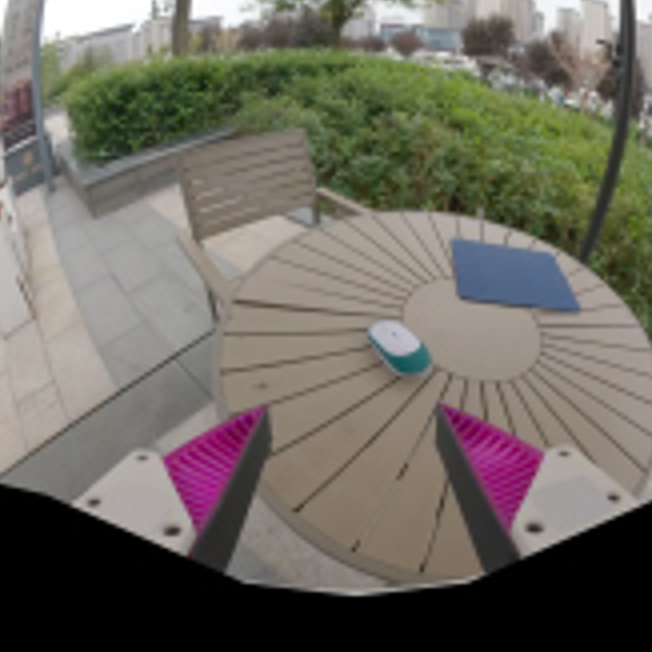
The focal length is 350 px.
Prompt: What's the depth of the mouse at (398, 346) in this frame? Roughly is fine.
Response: The estimated depth of the mouse at (398, 346) from the camera is 18 inches.

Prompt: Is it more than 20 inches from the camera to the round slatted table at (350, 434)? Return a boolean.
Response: False

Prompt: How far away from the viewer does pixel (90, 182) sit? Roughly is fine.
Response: The distance between the lens and pixel (90, 182) is 85 inches.

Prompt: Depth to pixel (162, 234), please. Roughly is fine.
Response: Judging by eye, pixel (162, 234) is 84 inches from the camera.

